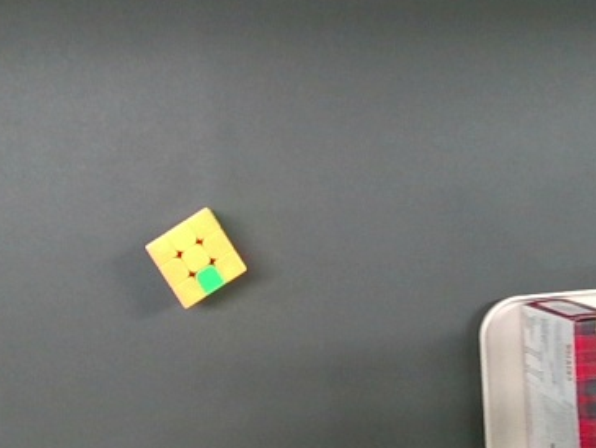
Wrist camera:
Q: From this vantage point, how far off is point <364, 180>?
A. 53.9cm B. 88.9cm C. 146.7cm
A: A. 53.9cm
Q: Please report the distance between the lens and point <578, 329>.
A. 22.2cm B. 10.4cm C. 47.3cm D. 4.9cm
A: C. 47.3cm
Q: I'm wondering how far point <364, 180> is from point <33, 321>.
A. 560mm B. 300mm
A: B. 300mm
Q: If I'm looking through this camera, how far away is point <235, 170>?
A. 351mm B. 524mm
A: B. 524mm
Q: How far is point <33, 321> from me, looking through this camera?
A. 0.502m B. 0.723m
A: A. 0.502m
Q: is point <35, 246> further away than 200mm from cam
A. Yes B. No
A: A. Yes
